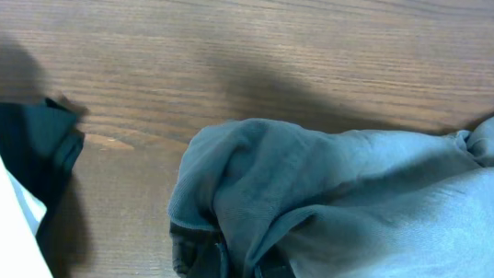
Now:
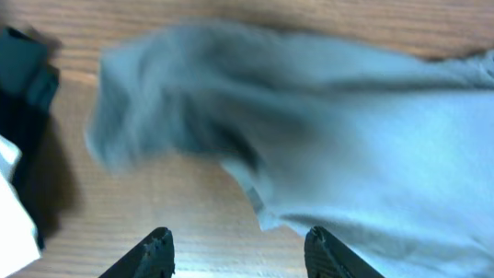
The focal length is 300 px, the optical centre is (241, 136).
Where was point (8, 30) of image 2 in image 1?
[46, 101]
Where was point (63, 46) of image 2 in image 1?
[89, 113]
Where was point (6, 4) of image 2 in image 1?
[45, 76]
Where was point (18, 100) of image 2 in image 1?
[47, 162]
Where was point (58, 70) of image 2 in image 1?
[83, 134]
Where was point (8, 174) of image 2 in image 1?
[35, 230]
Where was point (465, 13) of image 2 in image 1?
[442, 90]
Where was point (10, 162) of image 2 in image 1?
[38, 219]
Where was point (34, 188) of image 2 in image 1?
[51, 242]
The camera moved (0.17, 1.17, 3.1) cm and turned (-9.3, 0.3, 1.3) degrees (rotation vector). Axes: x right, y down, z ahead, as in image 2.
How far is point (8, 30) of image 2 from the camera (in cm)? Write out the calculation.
Match in image 1: (46, 101)
Lens distortion: small
With the camera's turn undone = (46, 101) rotated by (9.3, -0.3, -1.3) degrees = (36, 55)
Parallax in x = 36 - 8 = 28 px
Pixels from centre = 36 - 241 = -205 px
Depth = (focal length · move right - pixels from centre · move ahead) / parallax = (300 · 0.17 - (-205) · 3.1) / 28 = (51 - (-635.5)) / 28 = 686.5 / 28 = 24.5 cm
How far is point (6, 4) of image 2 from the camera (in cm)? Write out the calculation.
Match in image 1: (45, 76)
Lens distortion: small
With the camera's turn undone = (45, 76) rotated by (9.3, -0.3, -1.3) degrees = (32, 28)
Parallax in x = 32 - 6 = 26 px
Pixels from centre = 32 - 241 = -209 px
Depth = (focal length · move right - pixels from centre · move ahead) / parallax = (300 · 0.17 - (-209) · 3.1) / 26 = (51 - (-647.9)) / 26 = 698.9 / 26 = 26.9 cm
